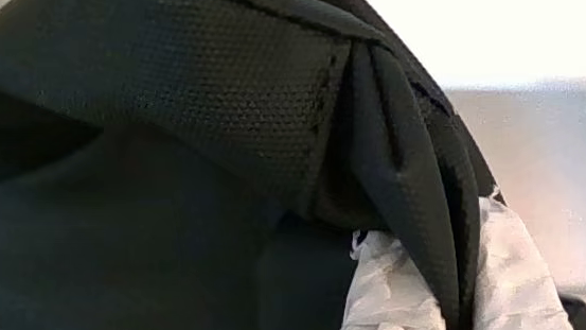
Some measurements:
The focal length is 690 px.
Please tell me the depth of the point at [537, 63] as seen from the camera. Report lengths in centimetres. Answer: Depth: 62.6 centimetres.
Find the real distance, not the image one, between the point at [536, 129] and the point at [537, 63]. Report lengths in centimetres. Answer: approx 60.5 centimetres
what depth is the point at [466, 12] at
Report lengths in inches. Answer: Its depth is about 26.3 inches.
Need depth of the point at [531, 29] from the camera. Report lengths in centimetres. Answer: I'd say 65.6 centimetres.
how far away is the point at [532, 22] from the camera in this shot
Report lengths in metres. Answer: It's roughly 0.663 metres from the lens.
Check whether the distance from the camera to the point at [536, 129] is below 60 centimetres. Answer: Nope
